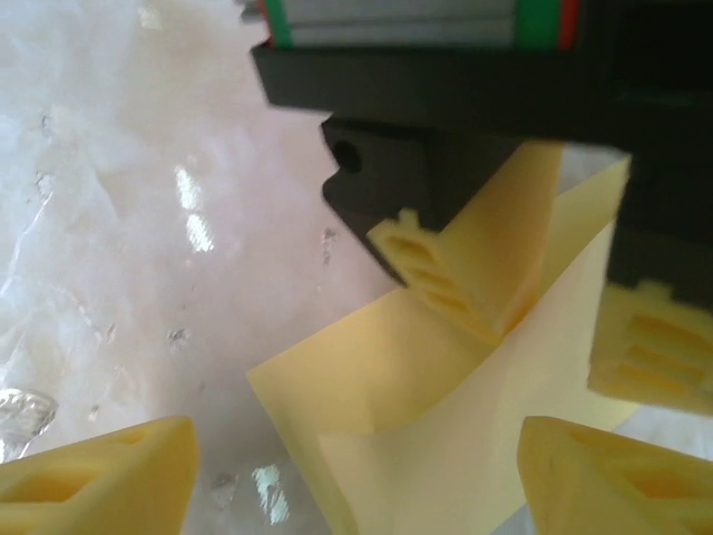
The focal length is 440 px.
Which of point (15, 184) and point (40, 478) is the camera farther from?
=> point (15, 184)
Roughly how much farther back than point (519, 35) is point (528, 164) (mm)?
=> around 47 mm
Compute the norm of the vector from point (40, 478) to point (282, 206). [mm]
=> around 91 mm
